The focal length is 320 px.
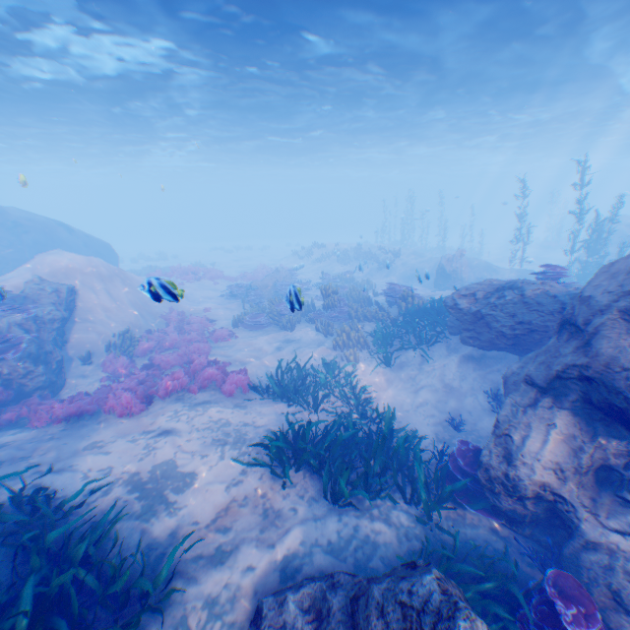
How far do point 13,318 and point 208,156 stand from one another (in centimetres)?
3671

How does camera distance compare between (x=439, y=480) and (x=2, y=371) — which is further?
(x=2, y=371)

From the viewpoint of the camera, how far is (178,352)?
12.9 metres

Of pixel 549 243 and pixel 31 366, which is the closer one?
pixel 31 366

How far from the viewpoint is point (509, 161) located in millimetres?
53781

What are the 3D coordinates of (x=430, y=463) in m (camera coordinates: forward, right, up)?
(7.94, 2.92, -3.73)

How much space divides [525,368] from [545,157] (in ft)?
191

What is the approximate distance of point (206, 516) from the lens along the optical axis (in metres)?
5.88

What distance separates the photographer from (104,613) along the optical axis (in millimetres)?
4281

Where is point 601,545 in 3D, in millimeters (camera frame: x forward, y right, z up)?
(4934, 4494, -3615)

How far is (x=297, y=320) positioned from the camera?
17203mm

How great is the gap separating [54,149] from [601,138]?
61208 millimetres

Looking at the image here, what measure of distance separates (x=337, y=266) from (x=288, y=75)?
16948 mm

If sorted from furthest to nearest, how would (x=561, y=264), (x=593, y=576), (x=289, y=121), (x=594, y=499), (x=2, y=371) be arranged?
(x=561, y=264)
(x=289, y=121)
(x=2, y=371)
(x=594, y=499)
(x=593, y=576)

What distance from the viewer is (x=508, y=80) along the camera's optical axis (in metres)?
18.6

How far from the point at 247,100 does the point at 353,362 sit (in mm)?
19332

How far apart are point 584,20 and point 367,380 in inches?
664

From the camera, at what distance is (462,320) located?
381 inches

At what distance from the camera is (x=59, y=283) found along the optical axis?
12.9 meters

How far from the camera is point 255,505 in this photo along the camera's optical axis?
607cm

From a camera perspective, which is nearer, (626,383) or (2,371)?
(626,383)

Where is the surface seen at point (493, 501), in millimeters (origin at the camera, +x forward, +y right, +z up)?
(6160, 3494, -3648)

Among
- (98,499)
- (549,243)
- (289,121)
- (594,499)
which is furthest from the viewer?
(549,243)
